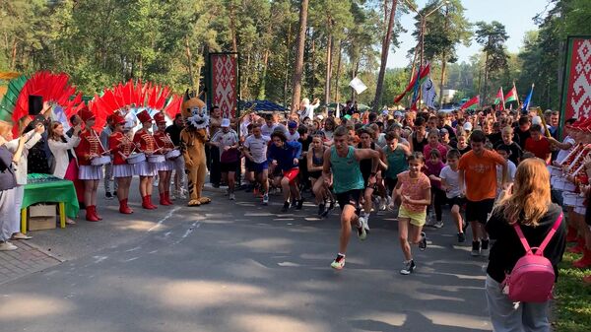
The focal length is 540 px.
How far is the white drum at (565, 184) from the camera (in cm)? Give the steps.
Edge pixels: (552, 185), (576, 186)
True size ~ 32.0 cm
Size in the image = sqrt((576 - 552)**2 + (186 - 185)**2) = 24 px
Distance = focal length * true size / size in the image = 540 * 32.0 / 24 = 720.0 cm
